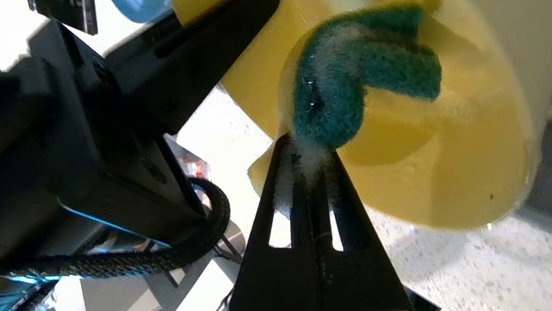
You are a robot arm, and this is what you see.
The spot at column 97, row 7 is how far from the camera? 519 mm
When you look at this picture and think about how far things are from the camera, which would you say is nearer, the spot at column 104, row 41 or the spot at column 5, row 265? the spot at column 5, row 265
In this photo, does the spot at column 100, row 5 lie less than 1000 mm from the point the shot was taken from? yes
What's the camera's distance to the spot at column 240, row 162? 387 mm
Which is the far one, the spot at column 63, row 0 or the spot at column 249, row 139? the spot at column 63, row 0
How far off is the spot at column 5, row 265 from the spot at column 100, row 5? 497 mm
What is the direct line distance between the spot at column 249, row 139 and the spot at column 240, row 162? 34 mm
